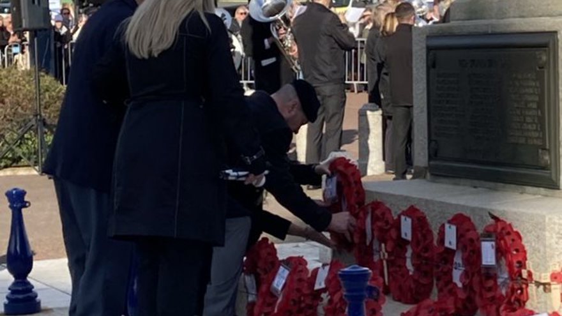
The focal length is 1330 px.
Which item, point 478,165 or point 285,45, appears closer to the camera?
point 478,165

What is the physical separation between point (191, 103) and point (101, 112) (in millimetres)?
824

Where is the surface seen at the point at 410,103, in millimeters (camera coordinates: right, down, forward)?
(1278, -534, 13062)

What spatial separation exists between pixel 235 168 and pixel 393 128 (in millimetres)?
8219

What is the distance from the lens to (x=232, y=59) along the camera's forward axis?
5289 millimetres

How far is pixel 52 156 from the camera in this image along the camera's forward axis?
6.14 m

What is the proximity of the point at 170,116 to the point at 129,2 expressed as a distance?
1087mm

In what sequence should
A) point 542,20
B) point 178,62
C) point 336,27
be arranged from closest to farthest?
1. point 178,62
2. point 542,20
3. point 336,27

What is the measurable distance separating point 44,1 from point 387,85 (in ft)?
14.9

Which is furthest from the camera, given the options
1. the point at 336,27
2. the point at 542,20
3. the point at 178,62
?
the point at 336,27

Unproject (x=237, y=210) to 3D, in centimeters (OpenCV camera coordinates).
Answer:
(-21, 25, 640)

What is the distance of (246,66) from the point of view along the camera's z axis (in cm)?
2517

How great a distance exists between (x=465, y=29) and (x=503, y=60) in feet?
1.31

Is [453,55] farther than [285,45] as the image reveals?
No

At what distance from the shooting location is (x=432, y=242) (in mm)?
6156

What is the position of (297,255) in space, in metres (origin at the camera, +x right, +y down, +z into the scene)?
(0.12, 0.66, 9.04)

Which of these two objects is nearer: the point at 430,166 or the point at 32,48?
the point at 430,166

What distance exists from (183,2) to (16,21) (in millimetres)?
10800

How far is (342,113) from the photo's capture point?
13.9 meters

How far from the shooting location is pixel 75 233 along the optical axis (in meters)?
6.25

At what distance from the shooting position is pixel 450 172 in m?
6.79

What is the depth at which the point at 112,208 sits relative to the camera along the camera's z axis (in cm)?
539

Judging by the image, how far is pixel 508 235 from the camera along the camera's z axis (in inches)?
222
